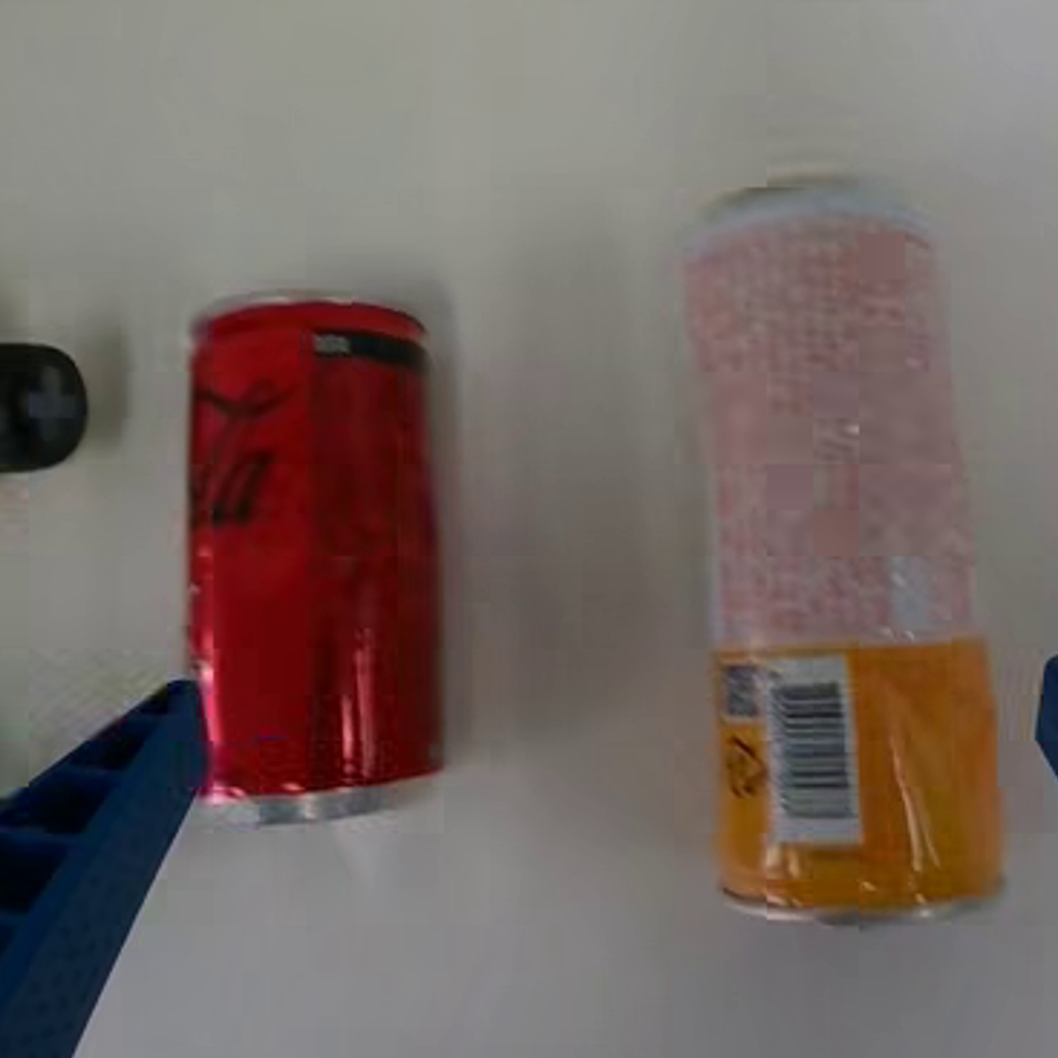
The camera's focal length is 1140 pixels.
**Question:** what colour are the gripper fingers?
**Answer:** dark blue

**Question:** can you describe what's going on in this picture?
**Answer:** two drink cans are on a plain pale surface, a shorter one on the left and a taller one on the right. parts of a blue gripper show at the lower left and right edges, and a dark object pokes in from the left. the image is a bit blurry.

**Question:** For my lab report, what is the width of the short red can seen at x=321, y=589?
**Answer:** 5.0 cm

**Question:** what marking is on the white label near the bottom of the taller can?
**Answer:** it has a barcode made of dark vertical stripes.

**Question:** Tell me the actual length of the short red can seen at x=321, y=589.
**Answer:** 9.8 cm

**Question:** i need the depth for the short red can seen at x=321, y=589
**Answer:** 21.8 cm

